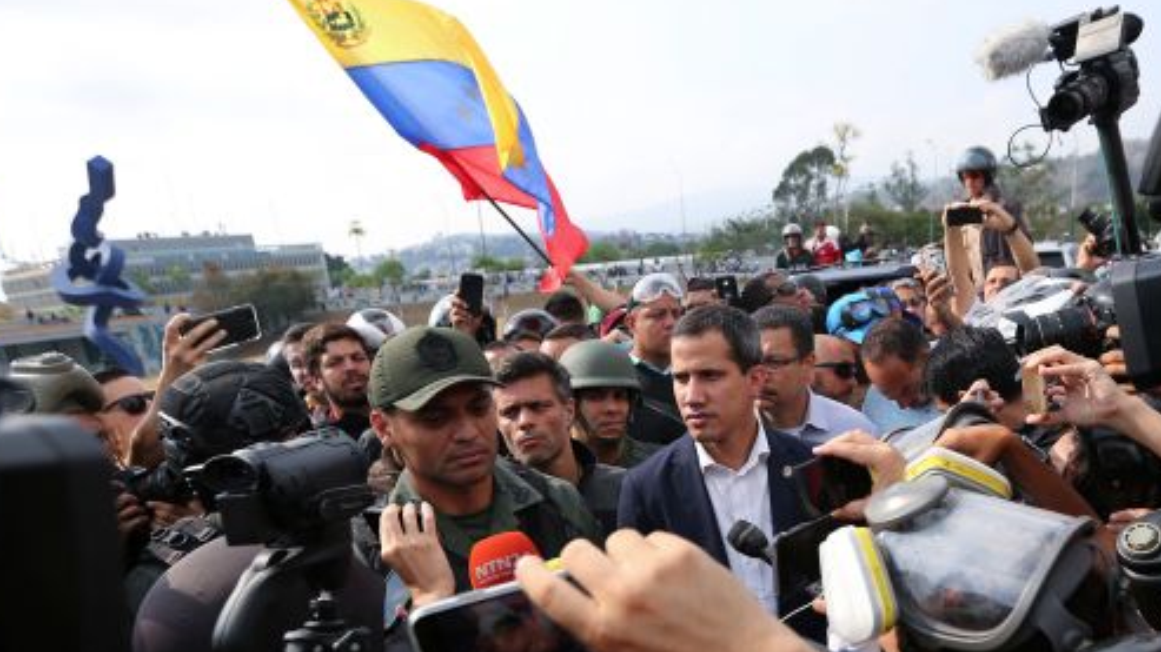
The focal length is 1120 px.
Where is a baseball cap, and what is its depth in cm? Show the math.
Location: (425, 368)
Edges: (370, 384), (483, 351)
Apparent size = sqrt((483 - 370)^2 + (384 - 351)^2) = 118 px
Actual size: about 18.8 cm
Depth = focal length * actual size / apparent size = 1120 * 18.8 / 118 = 178.4 cm
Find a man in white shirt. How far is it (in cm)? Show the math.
Location: (721, 457)
Edges: (702, 307), (766, 608)
Apparent size = sqrt((766 - 702)^2 + (608 - 307)^2) = 308 px
Actual size: about 56.5 cm
Depth = focal length * actual size / apparent size = 1120 * 56.5 / 308 = 205.5 cm
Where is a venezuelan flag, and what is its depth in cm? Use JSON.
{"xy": [441, 100], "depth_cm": 354.5}
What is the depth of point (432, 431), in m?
1.791
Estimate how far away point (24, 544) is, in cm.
59.5
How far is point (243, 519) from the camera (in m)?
1.082
